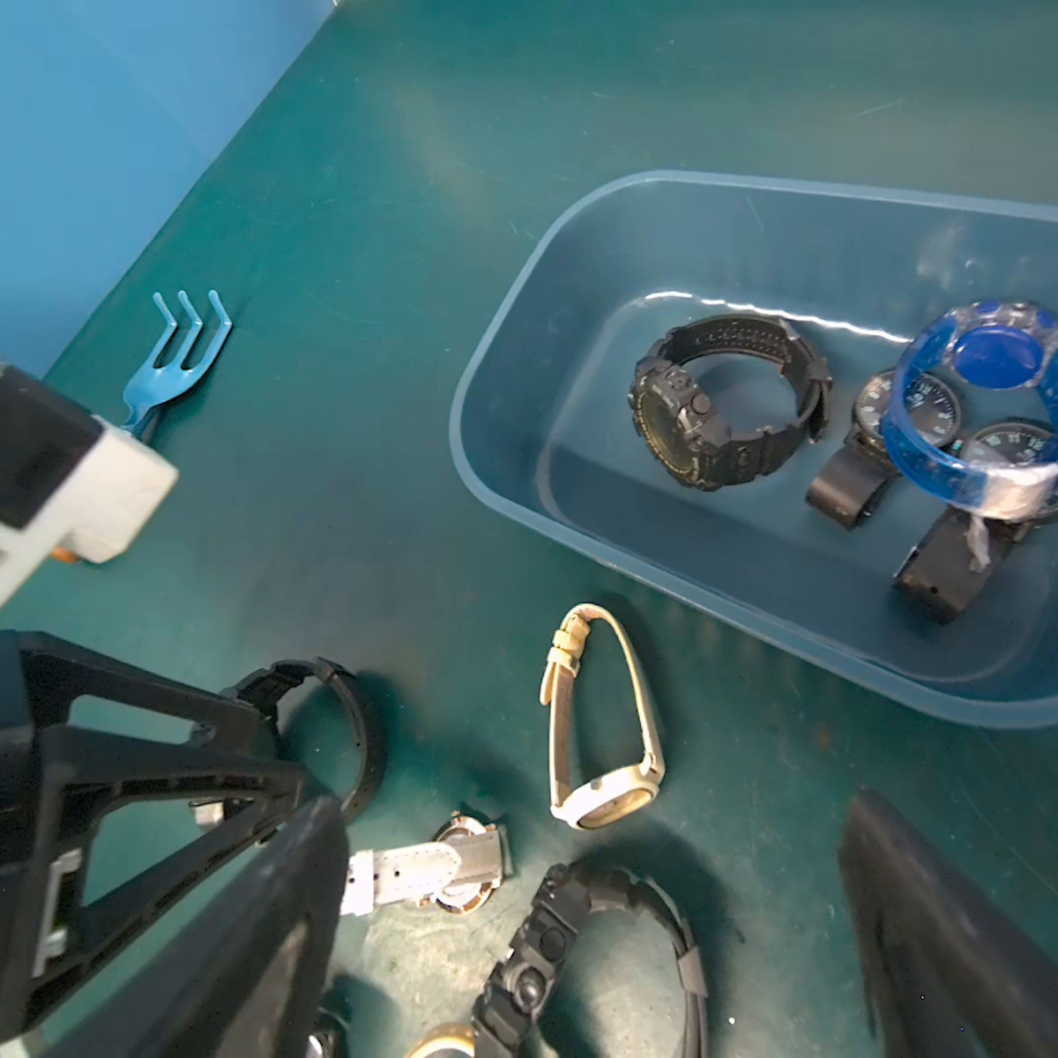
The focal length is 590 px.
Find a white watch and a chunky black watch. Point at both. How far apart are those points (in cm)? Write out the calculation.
White watch: pixel (588, 806), depth ~ 20.9 cm
Chunky black watch: pixel (705, 453), depth ~ 24.0 cm
Gap across the image ~ 12.8 cm
Depth gap = 24.0 - 20.9 = 3.1 cm
Total distance = sqrt(gap across the image**2 + depth gap**2) = sqrt(12.8**2 + 3.1**2) = 13.2 cm
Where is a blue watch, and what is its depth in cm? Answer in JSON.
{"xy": [999, 343], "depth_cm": 22.6}
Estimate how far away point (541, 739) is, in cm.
25.7
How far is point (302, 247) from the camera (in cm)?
47.0
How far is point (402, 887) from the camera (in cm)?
19.6
